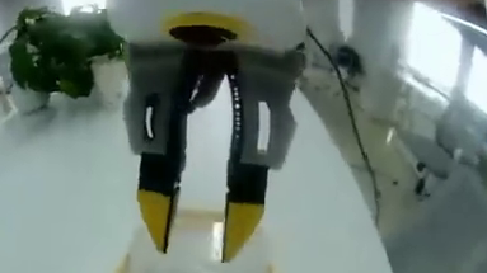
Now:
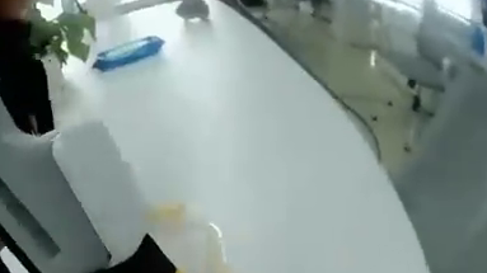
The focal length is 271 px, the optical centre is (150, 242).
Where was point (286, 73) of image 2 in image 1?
[317, 137]
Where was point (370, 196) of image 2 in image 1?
[365, 250]
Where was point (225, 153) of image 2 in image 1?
hidden
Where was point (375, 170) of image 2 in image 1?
[372, 232]
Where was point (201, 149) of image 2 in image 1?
hidden
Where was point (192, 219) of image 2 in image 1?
hidden
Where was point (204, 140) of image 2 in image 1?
hidden
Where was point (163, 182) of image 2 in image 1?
[209, 201]
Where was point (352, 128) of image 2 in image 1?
[361, 196]
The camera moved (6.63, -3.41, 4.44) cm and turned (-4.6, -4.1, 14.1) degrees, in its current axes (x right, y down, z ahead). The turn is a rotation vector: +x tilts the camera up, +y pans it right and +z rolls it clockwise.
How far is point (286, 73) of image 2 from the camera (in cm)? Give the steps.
Match in image 1: (317, 137)
Lens distortion: too large to triangulate
Estimated depth ≈ 34.7 cm
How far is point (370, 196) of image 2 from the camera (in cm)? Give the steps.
Match in image 1: (365, 250)
Lens distortion: too large to triangulate
Estimated depth ≈ 19.4 cm
